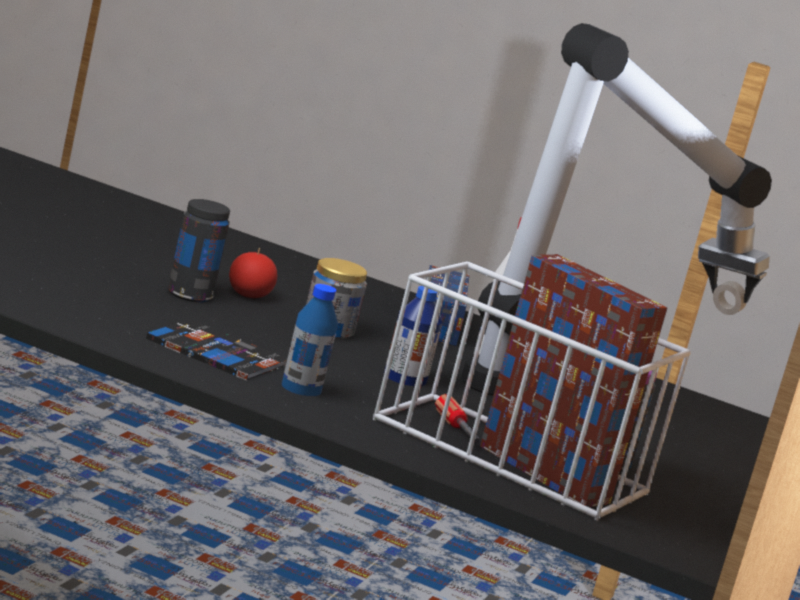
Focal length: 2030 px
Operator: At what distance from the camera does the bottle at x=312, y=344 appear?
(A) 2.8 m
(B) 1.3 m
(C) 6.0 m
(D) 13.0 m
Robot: (A)
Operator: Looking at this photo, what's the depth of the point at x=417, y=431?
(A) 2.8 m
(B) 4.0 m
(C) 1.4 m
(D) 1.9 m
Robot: (A)
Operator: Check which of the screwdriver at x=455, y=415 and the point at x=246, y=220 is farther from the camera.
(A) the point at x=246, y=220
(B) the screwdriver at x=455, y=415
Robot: (A)
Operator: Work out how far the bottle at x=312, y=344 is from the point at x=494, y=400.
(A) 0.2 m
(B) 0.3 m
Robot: (B)
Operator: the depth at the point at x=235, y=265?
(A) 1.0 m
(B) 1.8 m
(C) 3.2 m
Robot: (C)
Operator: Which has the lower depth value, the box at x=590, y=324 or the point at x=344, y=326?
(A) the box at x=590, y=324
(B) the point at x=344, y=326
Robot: (A)
